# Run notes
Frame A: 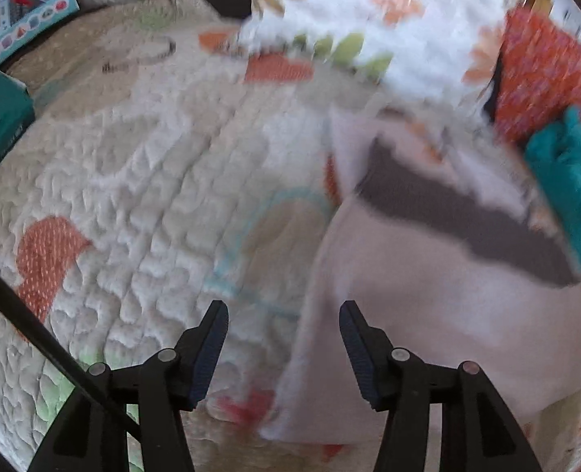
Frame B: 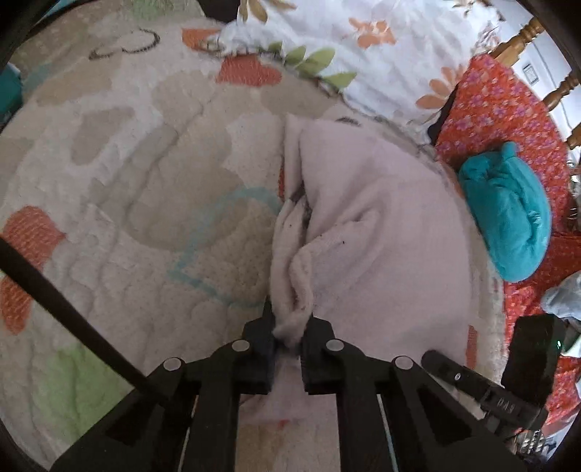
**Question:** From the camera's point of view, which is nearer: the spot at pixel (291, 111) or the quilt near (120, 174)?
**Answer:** The quilt near (120, 174)

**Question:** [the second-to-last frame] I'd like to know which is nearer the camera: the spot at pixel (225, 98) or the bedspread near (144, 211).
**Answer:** The bedspread near (144, 211)

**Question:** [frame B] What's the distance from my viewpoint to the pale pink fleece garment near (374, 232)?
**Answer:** 6.0 inches

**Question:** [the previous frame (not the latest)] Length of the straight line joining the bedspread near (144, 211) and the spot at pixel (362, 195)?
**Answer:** 5.8 inches

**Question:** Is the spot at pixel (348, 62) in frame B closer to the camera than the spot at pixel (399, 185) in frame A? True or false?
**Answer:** False

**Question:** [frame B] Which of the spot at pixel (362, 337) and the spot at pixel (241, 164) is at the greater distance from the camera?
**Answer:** The spot at pixel (241, 164)

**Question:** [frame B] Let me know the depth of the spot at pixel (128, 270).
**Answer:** 4.4 inches

